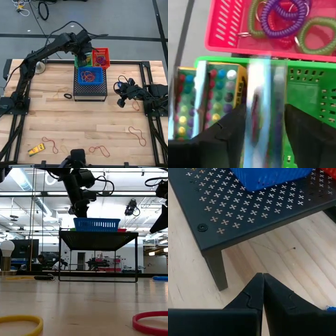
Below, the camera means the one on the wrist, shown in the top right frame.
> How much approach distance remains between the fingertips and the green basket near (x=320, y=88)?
6.4 cm
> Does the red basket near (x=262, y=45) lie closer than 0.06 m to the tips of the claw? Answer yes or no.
No
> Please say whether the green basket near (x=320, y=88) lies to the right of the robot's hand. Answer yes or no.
Yes
